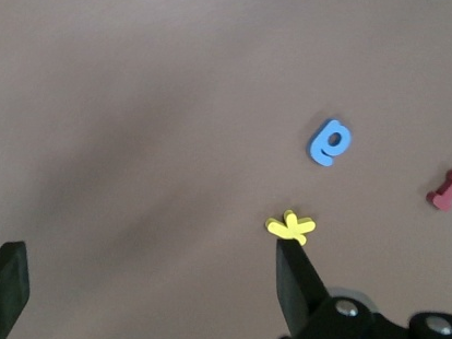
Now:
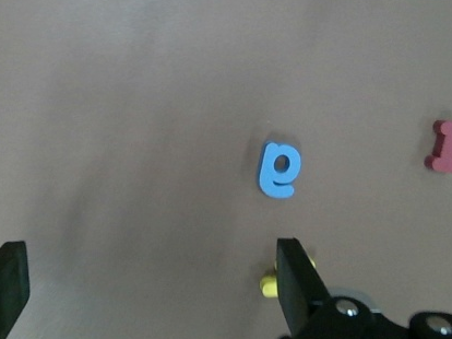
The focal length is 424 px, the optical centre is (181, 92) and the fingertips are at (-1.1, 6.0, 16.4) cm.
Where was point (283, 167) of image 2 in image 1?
[334, 143]
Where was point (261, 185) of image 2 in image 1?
[311, 148]
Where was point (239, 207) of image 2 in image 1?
[284, 159]
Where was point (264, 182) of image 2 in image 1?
[315, 147]
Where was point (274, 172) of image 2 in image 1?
[326, 143]
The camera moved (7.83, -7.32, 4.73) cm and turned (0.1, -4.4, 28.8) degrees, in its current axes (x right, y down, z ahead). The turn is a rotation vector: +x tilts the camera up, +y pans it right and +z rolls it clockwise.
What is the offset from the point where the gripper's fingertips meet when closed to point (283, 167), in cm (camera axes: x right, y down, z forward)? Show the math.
Same point in image 1: (334, 143)
Lens distortion: small
Without the rotation = (334, 143) rotated by (-0.1, 4.4, -28.8) degrees = (377, 55)
Shift in y = 55 - 167 = -112 px
Pixels from centre = 55 - 92 = -37 px
Depth = (focal length * move down - pixels from centre * move ahead) / shift = (424 * (-7.32) - (-37) * 4.73) / (-112) = (-3103.68 - (-175.01)) / (-112) = -2928.67 / (-112) = 26.1 cm
Right of the camera = (x - centre x) * depth / focal length = (283 - 181) * 26.1 / 424 = 6.3 cm
Down from the camera = (y - centre y) * depth / focal length = (167 - 92) * 26.1 / 424 = 4.6 cm
Offset = (right, down, depth) - fingertips = (6.3, 4.6, 26.1) - (-1.1, 6.0, 16.4) = (7.4, -1.4, 9.7) cm
Would the fingertips close on that exact spot? no
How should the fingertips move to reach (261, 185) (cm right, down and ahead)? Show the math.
Same point in image 1: (311, 148)
Lens distortion: small
Without the rotation = (311, 148) rotated by (-0.1, 4.4, -28.8) degrees = (358, 71)
Shift in y = 71 - 185 = -114 px
Pixels from centre = 71 - 92 = -21 px
Depth = (focal length * move down - pixels from centre * move ahead) / shift = (424 * (-7.32) - (-21) * 4.73) / (-114) = (-3103.68 - (-99.33)) / (-114) = -3004.35 / (-114) = 26.4 cm
Right of the camera = (x - centre x) * depth / focal length = (261 - 181) * 26.4 / 424 = 5.0 cm
Down from the camera = (y - centre y) * depth / focal length = (185 - 92) * 26.4 / 424 = 5.8 cm
Offset = (right, down, depth) - fingertips = (5.0, 5.8, 26.4) - (-1.1, 6.0, 16.4) = (6.1, -0.2, 10.0) cm
Would the fingertips close on that exact spot? no
